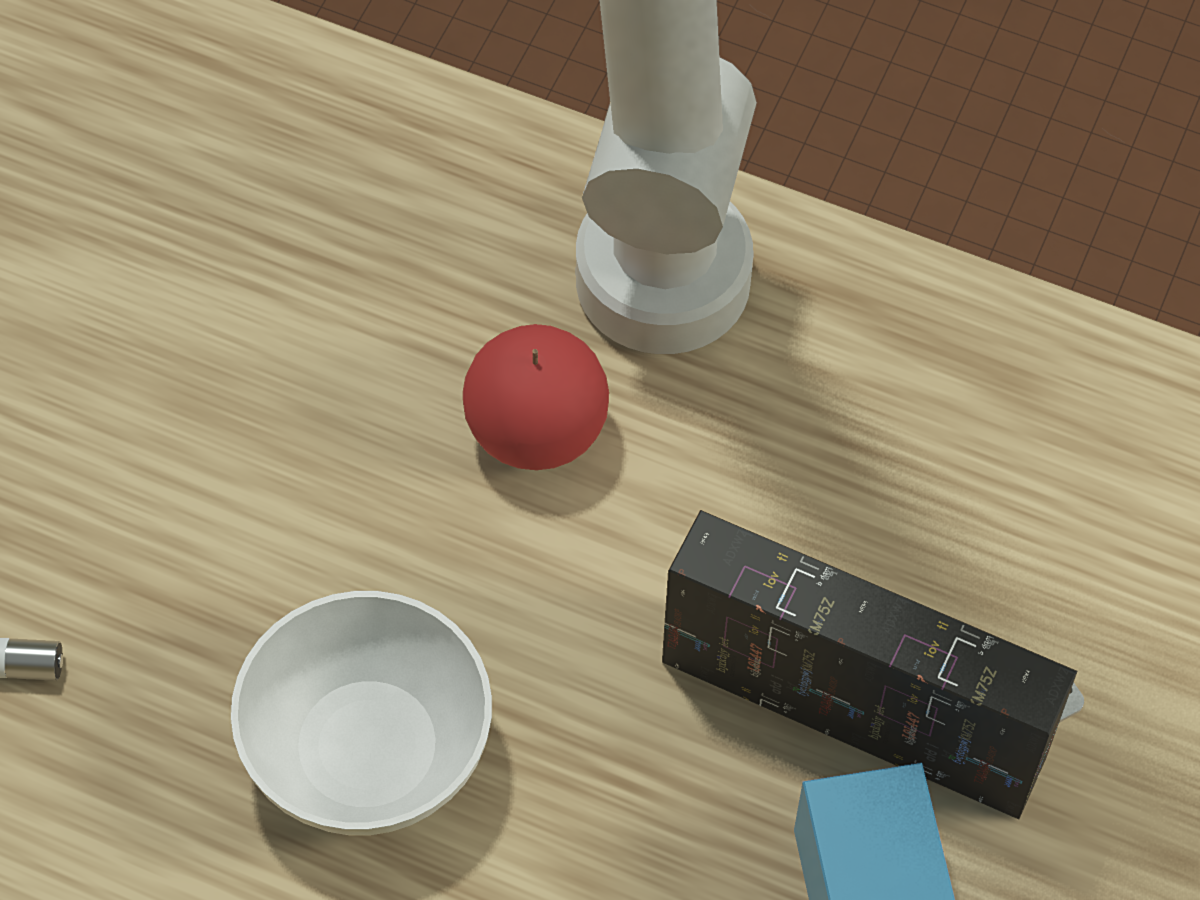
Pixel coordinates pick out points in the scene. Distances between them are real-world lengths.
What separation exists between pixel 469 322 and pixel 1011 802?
358 mm

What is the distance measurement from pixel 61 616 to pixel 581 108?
1.344 m

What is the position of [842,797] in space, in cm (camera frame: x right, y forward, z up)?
(10.4, 125.8, -14.9)

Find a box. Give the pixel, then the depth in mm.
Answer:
[862,663], 1258 mm

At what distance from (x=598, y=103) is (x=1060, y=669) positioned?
1453 millimetres

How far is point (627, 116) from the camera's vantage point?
130.0 cm

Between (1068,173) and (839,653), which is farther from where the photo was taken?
(1068,173)

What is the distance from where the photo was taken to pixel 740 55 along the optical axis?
8.719 feet

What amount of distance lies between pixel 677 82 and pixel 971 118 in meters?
1.395

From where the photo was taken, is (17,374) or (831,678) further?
(17,374)

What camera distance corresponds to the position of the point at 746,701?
4.406 feet

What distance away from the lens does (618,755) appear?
1329 mm

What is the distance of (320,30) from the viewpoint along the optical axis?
1528 mm

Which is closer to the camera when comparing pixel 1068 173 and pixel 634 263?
pixel 634 263

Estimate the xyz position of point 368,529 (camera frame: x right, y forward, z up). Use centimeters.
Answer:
(-10.9, 138.5, -3.8)

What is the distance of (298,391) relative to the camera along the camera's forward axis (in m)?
1.421

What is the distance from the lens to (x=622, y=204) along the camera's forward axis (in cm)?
133.7

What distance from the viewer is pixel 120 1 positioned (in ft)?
5.039

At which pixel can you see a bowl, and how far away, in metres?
[361, 712], 1.334 metres
